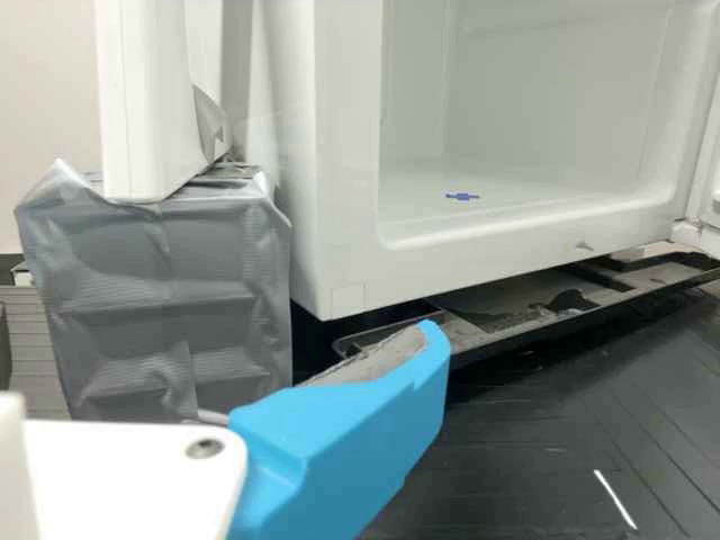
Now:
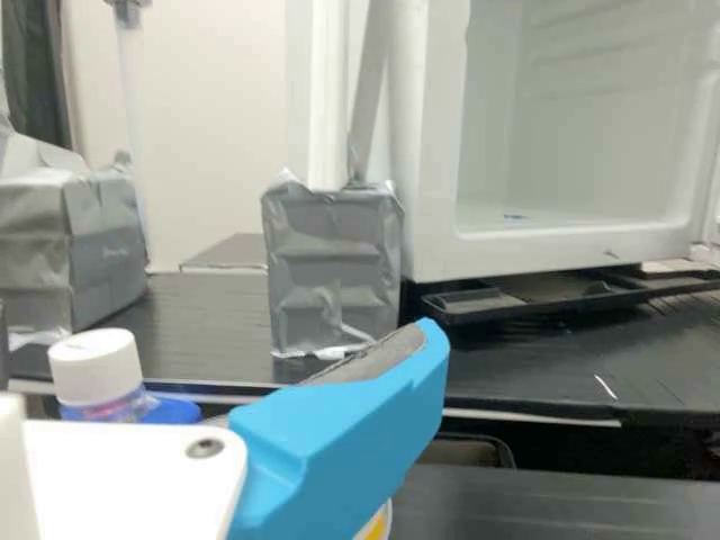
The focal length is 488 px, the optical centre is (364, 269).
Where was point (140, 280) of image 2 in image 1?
out of view
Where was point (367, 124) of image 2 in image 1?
[239, 68]
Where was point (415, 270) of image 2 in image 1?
[320, 302]
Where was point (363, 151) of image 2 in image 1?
[239, 110]
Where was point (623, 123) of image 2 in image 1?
[591, 64]
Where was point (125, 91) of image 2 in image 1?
out of view
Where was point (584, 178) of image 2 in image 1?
[539, 136]
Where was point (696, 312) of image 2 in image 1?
[687, 315]
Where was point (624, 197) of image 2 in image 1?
[590, 161]
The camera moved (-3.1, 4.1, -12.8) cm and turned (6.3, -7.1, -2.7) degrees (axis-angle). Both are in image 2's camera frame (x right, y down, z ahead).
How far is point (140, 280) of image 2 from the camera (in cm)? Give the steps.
Match in image 1: out of view, so can't triangulate
Depth by eye ≈ 45.3 cm
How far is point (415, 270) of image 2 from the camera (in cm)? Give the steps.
Match in image 1: (320, 302)
Lens distortion: small
Corrected for the turn = (320, 302) rotated by (-6.3, 7.1, 2.7) degrees = (378, 356)
Shift in y = 356 − 270 = 86 px
Pixels from centre = 356 − 269 = 87 px
Depth = (focal length × move down − pixels from centre × move ahead) ÷ shift = (488 × 4.1 − 87 × (-12.8)) ÷ 86 = (2000.8 − (-1113.6)) ÷ 86 = 3114.4 ÷ 86 = 36.2 cm
